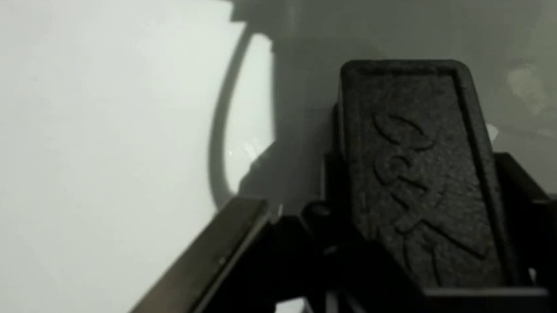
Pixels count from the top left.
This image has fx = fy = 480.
How far away does the black block at pixel [418, 122] sit from the point where this was shot, in cm? Reply in plain English.

The camera is 15.2cm from the black block at pixel [418, 122].

How far away does point [389, 181] sit from the point where this was shot, in cm? Reply in plain English.

The camera is 14.0cm from point [389, 181].

How far away does point [473, 157] sit from the point where this was shot, in cm? Reply in plain English.

The camera is 14.4cm from point [473, 157].

How far away does point [399, 178] sit from the point where this was shot, in cm? Reply in plain English.

The camera is 14.1cm from point [399, 178].

How far away does point [498, 293] sit from the point where this was shot, in cm? Reply in plain English.

The camera is 9.4cm from point [498, 293].

How far away does point [481, 242] sit from the point where this was shot, in cm? Reply in plain English.

The camera is 12.7cm from point [481, 242].

Not the pixel distance, the real one: how far is point [473, 157] from the black block at pixel [418, 122], in cm? Reply in plain English.

They're about 2.0cm apart.

Where along the depth axis is point [371, 169], counting from the camera, in cm? Reply in plain English.

Roughly 14.4cm.

